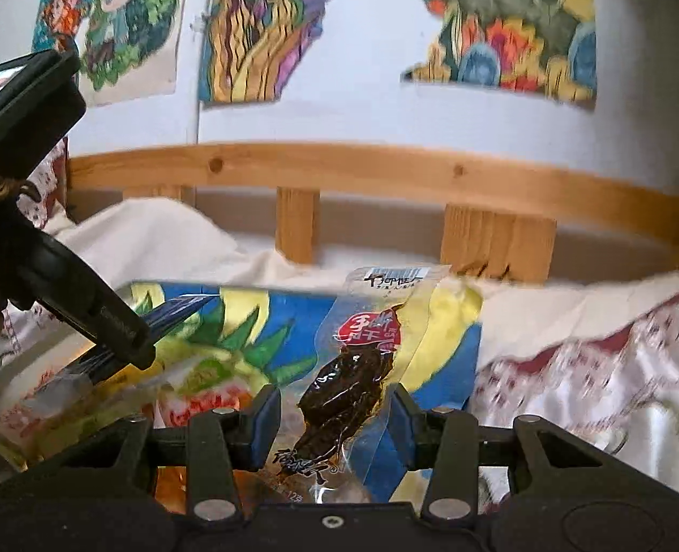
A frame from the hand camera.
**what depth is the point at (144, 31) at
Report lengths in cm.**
Roughly 52.7 cm.

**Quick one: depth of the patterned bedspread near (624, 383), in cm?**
Roughly 21.1 cm.

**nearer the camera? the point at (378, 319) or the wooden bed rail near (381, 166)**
The point at (378, 319).

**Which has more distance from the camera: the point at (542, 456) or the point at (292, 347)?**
The point at (292, 347).

